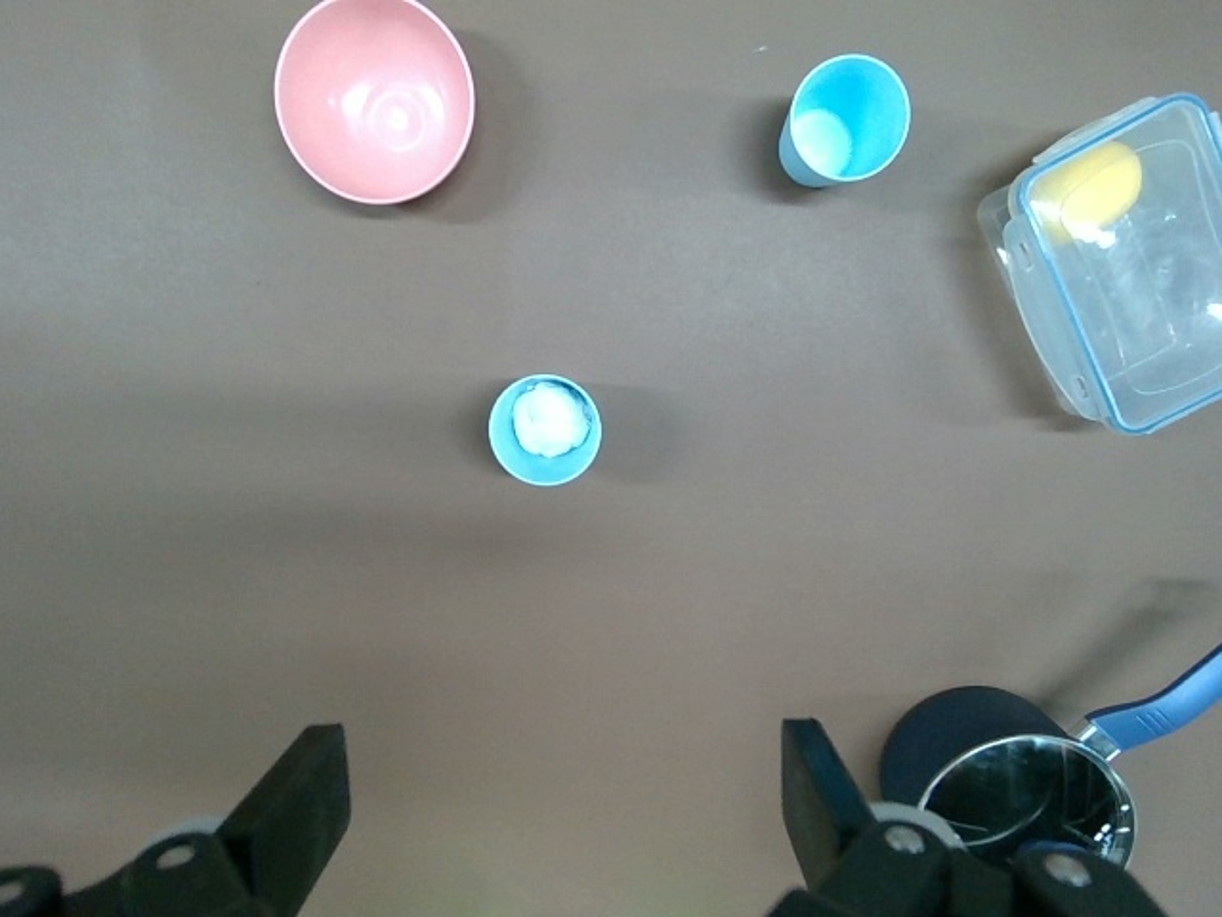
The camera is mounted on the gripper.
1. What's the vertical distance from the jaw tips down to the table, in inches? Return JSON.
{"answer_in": 16.9}
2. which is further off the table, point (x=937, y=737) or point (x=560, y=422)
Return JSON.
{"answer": "point (x=937, y=737)"}
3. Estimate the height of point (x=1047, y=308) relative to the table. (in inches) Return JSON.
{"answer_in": 2.3}
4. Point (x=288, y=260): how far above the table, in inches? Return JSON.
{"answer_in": 0.0}
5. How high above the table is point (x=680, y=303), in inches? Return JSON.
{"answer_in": 0.0}
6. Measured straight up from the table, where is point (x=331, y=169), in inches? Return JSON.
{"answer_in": 0.9}
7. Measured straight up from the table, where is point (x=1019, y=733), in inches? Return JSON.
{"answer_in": 2.9}
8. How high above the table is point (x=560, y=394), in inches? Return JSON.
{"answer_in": 0.8}
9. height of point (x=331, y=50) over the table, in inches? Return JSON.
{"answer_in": 1.0}
